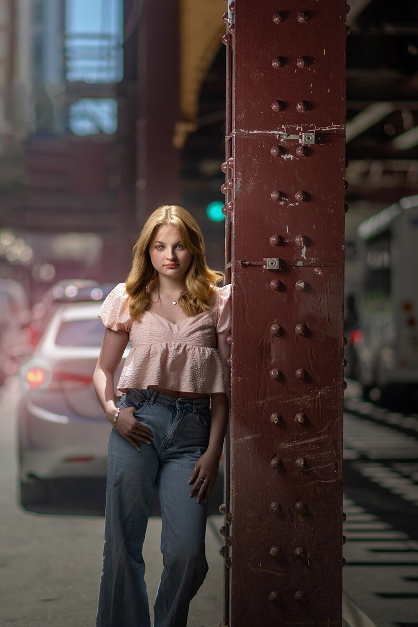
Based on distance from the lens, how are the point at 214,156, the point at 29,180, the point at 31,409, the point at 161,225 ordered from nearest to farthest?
the point at 161,225
the point at 31,409
the point at 214,156
the point at 29,180

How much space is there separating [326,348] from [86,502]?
4.50m

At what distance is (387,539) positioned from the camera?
23.4 feet

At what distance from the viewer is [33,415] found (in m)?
7.39

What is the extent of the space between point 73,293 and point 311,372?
280 inches

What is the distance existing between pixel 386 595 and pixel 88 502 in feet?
10.3

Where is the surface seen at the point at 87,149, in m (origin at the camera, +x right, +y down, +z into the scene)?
(-4.01, -5.39, 33.52)

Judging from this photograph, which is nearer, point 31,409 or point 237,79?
point 237,79

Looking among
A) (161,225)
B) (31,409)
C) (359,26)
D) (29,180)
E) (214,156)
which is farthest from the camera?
(29,180)

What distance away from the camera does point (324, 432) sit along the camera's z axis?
13.4ft

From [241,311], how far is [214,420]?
449 mm

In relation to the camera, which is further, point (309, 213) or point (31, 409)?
point (31, 409)

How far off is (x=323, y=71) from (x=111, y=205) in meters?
31.3

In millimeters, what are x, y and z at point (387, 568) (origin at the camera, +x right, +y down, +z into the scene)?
(1110, 1590, 6342)

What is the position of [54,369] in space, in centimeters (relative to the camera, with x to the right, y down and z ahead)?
(-112, 41, 738)

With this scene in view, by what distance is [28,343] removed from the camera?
72.6 feet

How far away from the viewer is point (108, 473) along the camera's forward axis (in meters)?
3.94

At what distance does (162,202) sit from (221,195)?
12.5 metres

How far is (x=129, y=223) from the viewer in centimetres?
2334

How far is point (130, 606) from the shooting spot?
397cm

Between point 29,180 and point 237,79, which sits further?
point 29,180

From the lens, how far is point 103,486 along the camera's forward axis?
28.3ft

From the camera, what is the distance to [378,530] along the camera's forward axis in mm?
7376
